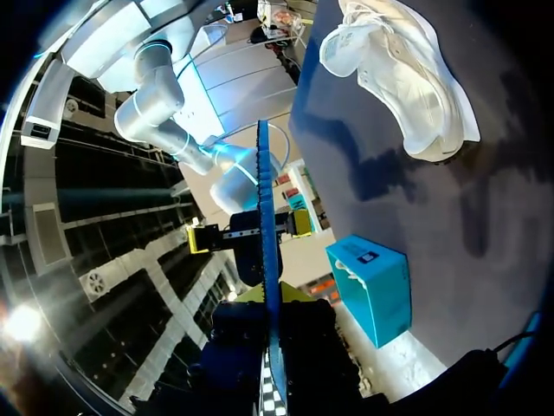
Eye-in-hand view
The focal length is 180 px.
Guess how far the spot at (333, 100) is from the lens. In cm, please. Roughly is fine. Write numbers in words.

forty-three centimetres

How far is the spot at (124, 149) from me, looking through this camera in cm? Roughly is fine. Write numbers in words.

four hundred twenty-four centimetres

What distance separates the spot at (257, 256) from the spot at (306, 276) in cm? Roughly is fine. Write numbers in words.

two hundred sixty-nine centimetres

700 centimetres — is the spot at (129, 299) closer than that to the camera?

yes

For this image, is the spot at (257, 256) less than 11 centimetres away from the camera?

no

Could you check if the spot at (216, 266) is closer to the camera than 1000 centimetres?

yes

